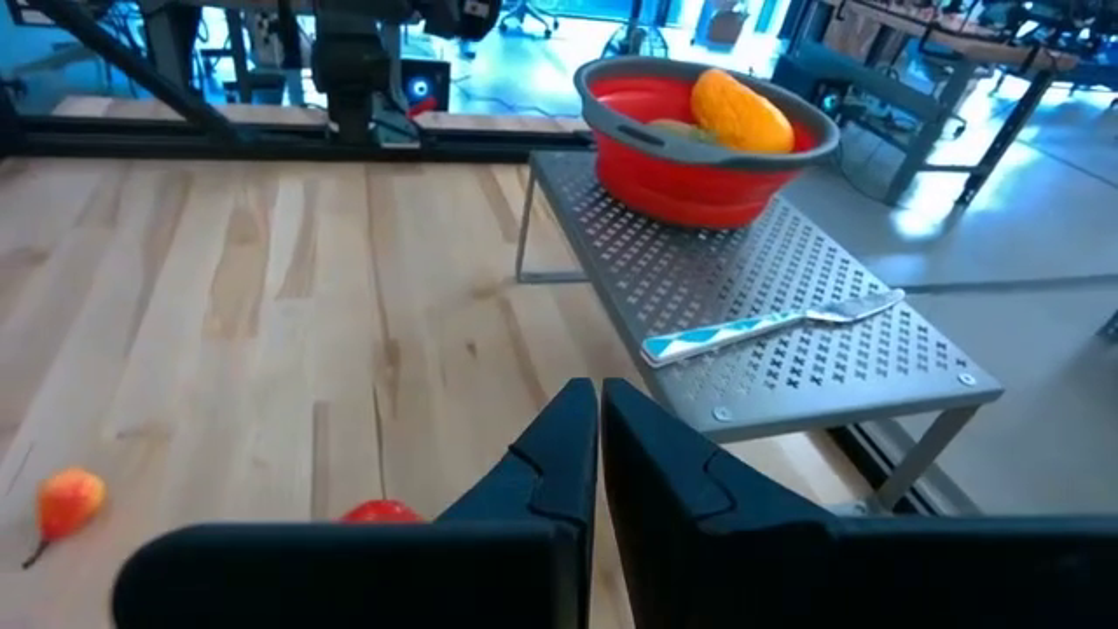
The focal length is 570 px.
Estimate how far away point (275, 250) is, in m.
0.558
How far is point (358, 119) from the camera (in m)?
0.708
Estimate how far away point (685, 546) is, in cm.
6.0
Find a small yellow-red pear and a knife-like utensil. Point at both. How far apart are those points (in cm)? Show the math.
Small yellow-red pear: pixel (72, 491), depth ≈ 31.4 cm
Knife-like utensil: pixel (666, 348), depth ≈ 30.2 cm
Offset in the image plane ≈ 33.8 cm
Depth offset = 31.4 - 30.2 = 1.2 cm
Total distance = √(offset in the image plane² + depth offset²) = √(33.8² + 1.2²) = 33.8 cm
